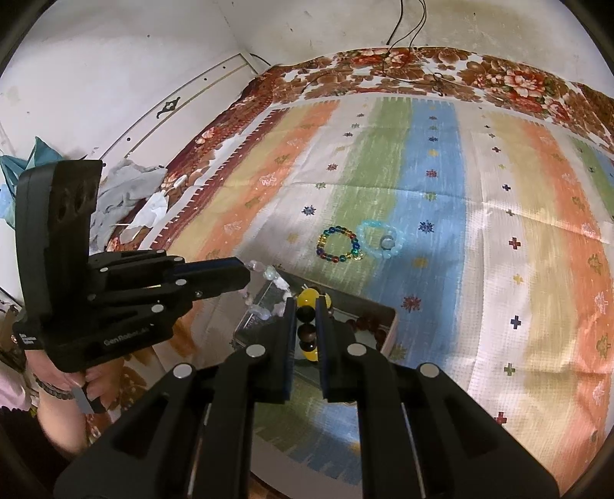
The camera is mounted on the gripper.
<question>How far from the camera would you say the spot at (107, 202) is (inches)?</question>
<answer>23.0 inches</answer>
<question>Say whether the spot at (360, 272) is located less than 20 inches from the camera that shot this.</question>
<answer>Yes</answer>
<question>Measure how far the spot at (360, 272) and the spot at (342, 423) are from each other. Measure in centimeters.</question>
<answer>18.8 centimeters</answer>
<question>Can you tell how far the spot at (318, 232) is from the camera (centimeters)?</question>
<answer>36.1 centimeters</answer>
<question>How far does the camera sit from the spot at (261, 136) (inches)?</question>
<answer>25.2 inches</answer>
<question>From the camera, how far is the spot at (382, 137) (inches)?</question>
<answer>17.7 inches</answer>
